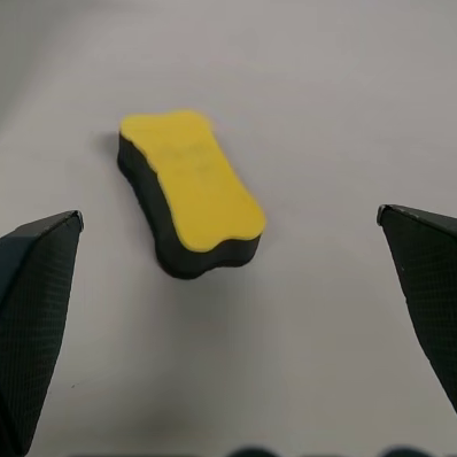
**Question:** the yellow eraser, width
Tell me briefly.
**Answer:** In reality, the yellow eraser is 0.04 m wide.

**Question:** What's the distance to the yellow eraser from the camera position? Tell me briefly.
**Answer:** The yellow eraser has a depth from the camera of 0.15 m.

